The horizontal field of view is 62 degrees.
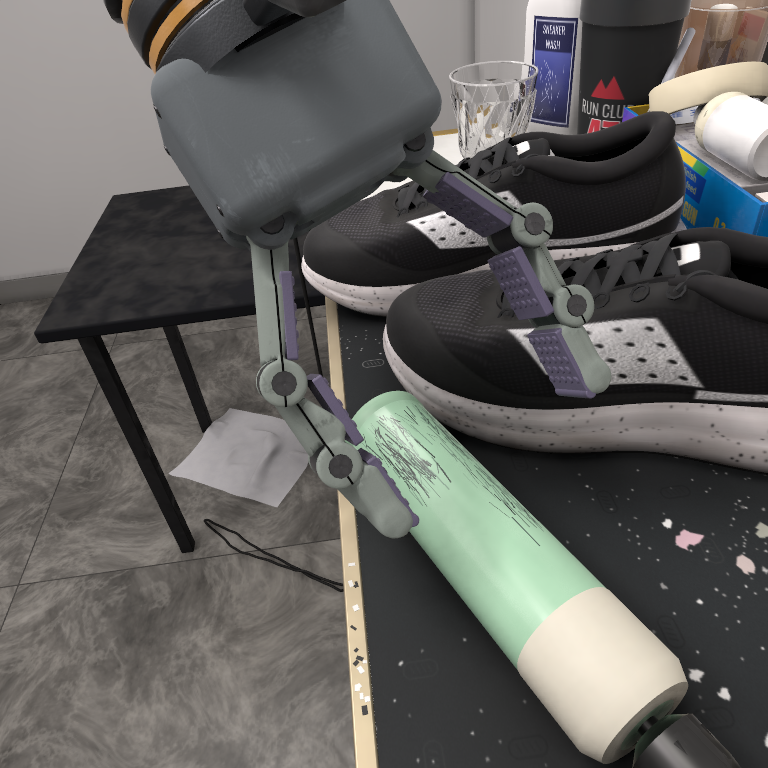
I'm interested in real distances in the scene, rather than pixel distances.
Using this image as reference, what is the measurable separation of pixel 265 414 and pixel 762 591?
1.348m

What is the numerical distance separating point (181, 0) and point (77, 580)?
126.4 centimetres

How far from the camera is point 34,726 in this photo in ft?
3.301

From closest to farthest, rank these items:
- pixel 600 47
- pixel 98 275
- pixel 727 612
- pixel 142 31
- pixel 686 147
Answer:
pixel 142 31
pixel 727 612
pixel 686 147
pixel 600 47
pixel 98 275

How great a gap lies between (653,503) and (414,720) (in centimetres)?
15.4

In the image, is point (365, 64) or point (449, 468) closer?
point (365, 64)

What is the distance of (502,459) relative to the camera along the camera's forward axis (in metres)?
0.341

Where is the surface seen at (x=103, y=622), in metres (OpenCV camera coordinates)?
(-0.505, 0.429, 1.139)

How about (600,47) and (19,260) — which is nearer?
(600,47)

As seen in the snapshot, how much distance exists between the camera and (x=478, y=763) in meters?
0.228

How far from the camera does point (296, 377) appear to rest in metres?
0.198

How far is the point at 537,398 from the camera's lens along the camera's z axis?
32.3 cm

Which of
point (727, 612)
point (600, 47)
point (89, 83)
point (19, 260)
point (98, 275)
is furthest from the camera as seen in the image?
point (19, 260)

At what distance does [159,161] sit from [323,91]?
189.4cm

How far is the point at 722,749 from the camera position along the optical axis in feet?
0.640

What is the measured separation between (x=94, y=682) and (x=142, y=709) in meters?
0.107

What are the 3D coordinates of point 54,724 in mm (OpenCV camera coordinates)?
(-523, 541, 1006)

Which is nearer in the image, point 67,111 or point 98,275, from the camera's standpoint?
point 98,275

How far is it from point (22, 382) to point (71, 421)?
0.902 feet

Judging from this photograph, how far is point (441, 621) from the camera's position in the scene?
10.69 inches

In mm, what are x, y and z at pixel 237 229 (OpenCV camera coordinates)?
(-44, -47, 192)

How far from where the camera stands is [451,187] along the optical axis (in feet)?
0.691

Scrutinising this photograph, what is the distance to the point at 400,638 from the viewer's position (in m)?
0.267
